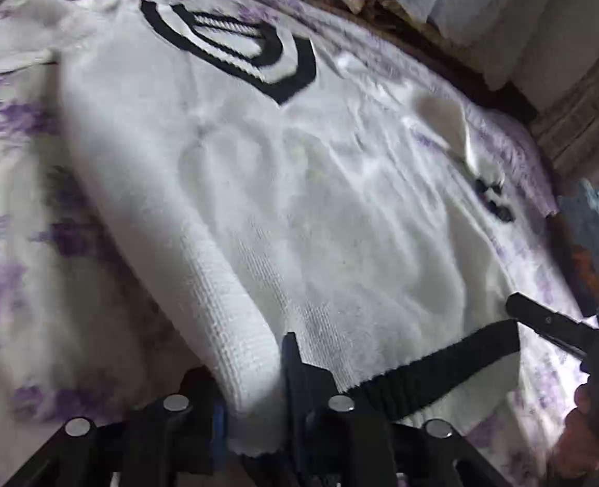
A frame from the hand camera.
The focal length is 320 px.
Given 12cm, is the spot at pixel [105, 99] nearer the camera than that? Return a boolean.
false
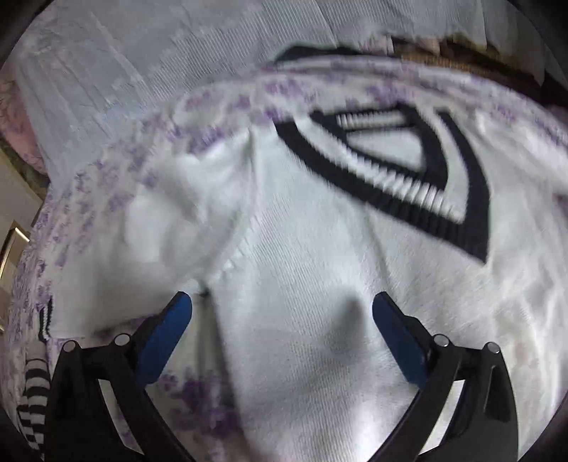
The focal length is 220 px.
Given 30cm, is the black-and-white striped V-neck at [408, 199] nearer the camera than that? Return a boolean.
true
